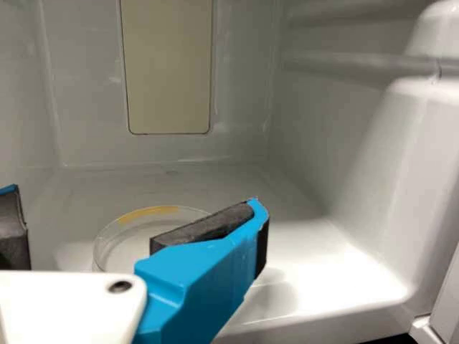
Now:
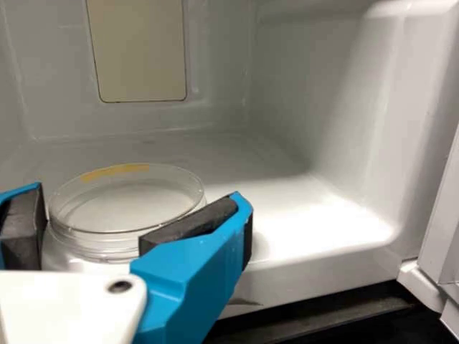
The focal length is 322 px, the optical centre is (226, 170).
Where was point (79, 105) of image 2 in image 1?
[108, 136]
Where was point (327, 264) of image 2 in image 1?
[346, 320]
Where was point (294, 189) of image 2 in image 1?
[313, 236]
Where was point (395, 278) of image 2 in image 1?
[407, 332]
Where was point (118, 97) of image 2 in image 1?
[145, 129]
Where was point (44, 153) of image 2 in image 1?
[75, 181]
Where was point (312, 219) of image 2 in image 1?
[331, 272]
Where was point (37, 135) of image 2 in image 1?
[68, 162]
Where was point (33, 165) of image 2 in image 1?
[66, 195]
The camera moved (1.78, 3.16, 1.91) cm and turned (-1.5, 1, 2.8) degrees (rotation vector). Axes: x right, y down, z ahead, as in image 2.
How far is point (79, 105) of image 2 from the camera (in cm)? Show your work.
Match in image 1: (108, 136)
Lens distortion: small
Without the rotation = (108, 136) rotated by (1.5, -1, -2.8) degrees = (99, 133)
Shift in y = 133 - 105 = 28 px
Pixels from centre = 133 - 170 = -37 px
Depth = (focal length * move down - pixels from centre * move ahead) / shift = (322 * 3.16 - (-37) * 1.91) / 28 = (1017.52 - (-70.67)) / 28 = 1088.19 / 28 = 38.9 cm
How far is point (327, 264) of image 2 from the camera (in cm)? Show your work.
Match in image 1: (346, 320)
Lens distortion: small
Without the rotation = (346, 320) rotated by (1.5, -1, -2.8) degrees = (345, 303)
Shift in y = 303 - 264 = 39 px
Pixels from centre = 303 - 170 = 133 px
Depth = (focal length * move down - pixels from centre * move ahead) / shift = (322 * 3.16 - 133 * 1.91) / 39 = (1017.52 - 254.03) / 39 = 763.49 / 39 = 19.6 cm
